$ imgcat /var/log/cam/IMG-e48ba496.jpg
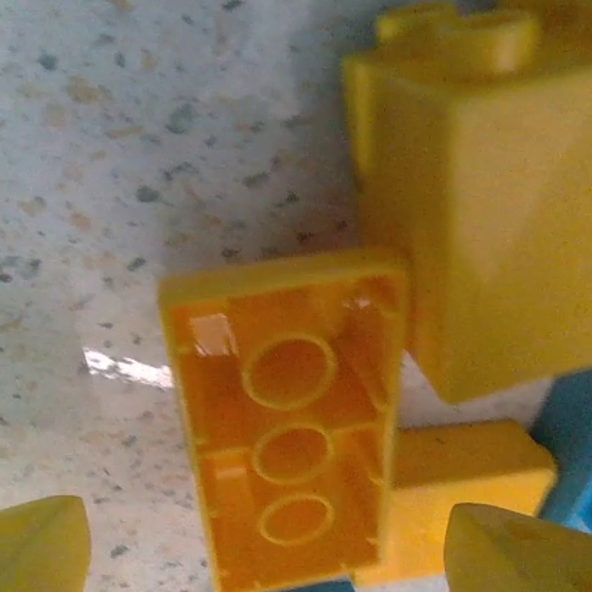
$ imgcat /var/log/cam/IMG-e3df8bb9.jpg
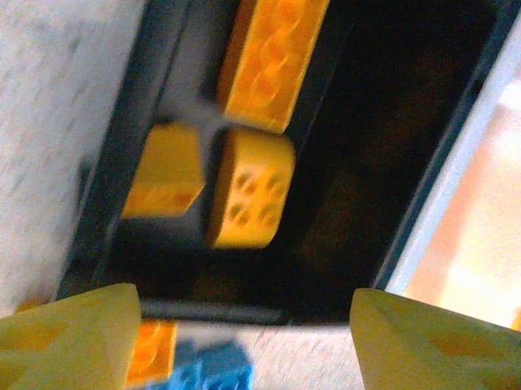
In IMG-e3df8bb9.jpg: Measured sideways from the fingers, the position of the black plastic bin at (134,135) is three centimetres left.
